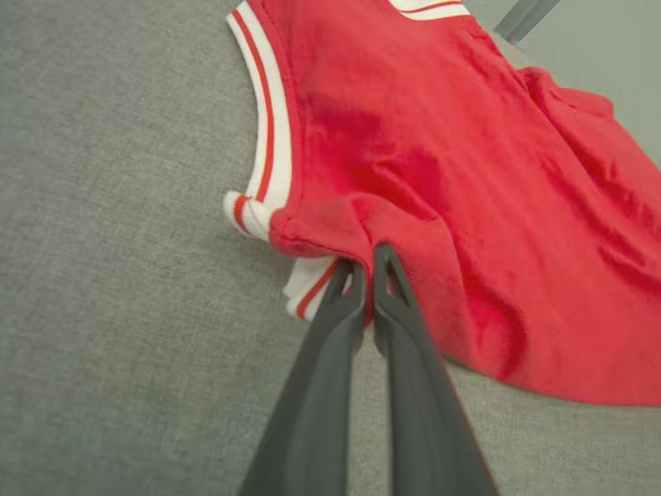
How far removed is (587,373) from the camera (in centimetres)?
18.2

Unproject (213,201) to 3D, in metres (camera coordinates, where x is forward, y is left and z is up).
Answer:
(0.142, 0.048, 0.019)

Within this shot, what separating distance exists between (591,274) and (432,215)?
13.9 cm

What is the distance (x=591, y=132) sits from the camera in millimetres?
264

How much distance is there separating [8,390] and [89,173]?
7.6 cm

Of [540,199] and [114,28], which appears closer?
[114,28]

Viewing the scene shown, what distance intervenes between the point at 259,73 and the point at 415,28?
0.397 feet

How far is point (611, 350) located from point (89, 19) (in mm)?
327

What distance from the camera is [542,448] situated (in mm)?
162

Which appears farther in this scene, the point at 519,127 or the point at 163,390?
the point at 519,127

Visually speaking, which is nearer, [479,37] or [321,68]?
[321,68]

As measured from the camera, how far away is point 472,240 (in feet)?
0.554

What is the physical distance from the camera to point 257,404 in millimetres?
128

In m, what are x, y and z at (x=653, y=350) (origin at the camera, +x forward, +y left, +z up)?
(0.205, -0.216, -0.069)

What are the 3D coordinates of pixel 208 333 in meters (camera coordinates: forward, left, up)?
(0.128, 0.044, -0.031)

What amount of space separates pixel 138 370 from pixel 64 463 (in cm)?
3.3

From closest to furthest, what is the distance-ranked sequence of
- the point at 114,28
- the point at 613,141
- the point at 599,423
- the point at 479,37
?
the point at 114,28 < the point at 599,423 < the point at 479,37 < the point at 613,141

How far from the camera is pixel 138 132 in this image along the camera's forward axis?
14.0 cm

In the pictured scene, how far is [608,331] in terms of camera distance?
196mm

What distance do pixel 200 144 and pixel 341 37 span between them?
9.1 centimetres

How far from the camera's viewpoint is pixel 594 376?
18.4 centimetres

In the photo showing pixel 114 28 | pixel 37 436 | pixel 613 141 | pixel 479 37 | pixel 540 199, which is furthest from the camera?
pixel 613 141

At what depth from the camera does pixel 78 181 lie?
0.420 ft
